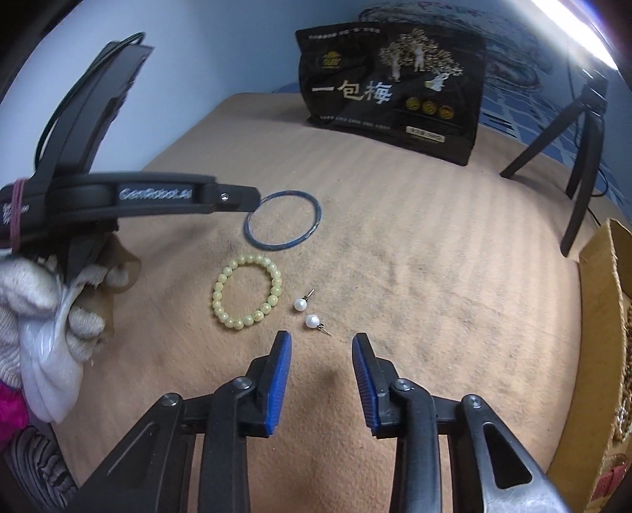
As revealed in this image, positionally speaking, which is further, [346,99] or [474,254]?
[346,99]

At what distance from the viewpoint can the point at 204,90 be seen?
0.384m

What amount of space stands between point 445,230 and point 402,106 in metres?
0.164

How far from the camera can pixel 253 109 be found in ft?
1.285

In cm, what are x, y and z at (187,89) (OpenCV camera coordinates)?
(-27.9, -39.6, 35.1)

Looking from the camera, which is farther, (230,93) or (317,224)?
(230,93)

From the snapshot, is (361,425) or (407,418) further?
(361,425)

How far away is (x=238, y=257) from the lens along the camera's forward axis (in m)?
0.192

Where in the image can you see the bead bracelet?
(248, 291)

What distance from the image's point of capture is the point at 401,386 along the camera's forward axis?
0.076 metres

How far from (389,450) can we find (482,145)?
1.197ft

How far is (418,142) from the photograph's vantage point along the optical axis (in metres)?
0.238

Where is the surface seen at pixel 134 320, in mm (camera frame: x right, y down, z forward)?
(-173, 43, 179)

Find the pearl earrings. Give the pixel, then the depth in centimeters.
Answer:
(312, 321), 15.1 centimeters

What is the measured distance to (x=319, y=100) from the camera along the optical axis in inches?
10.81

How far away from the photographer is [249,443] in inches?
4.64

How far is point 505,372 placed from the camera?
0.114 meters

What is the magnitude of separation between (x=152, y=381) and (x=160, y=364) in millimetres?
17

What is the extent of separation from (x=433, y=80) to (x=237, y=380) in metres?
0.308
